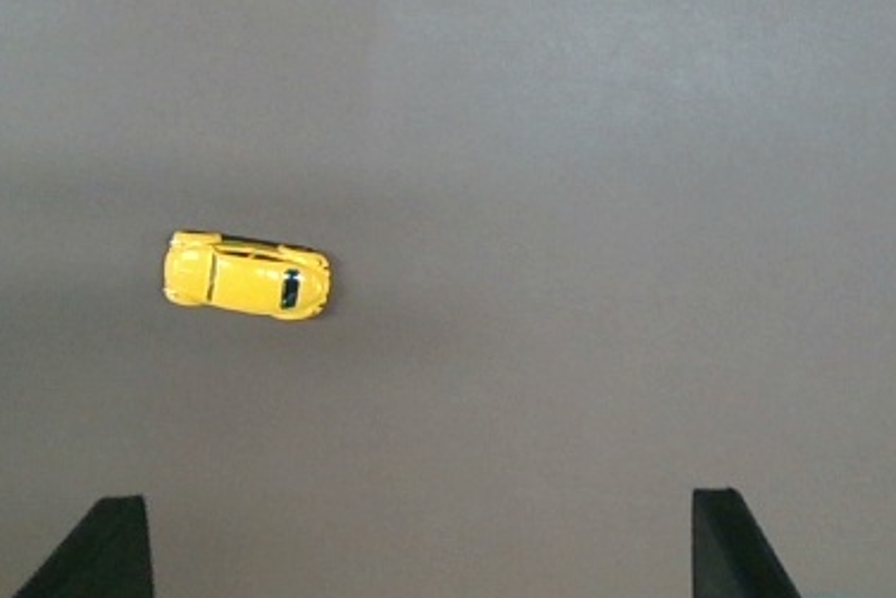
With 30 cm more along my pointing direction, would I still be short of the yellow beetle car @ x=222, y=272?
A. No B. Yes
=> B. Yes
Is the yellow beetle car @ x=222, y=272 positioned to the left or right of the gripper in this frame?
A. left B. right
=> A. left
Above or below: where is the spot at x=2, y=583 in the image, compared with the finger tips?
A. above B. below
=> B. below
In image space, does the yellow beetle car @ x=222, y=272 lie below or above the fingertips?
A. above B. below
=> A. above
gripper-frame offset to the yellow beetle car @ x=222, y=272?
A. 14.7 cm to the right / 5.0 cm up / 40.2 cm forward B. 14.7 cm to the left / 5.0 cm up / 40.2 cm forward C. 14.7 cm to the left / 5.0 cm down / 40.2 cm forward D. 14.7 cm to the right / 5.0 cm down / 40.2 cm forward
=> C. 14.7 cm to the left / 5.0 cm down / 40.2 cm forward
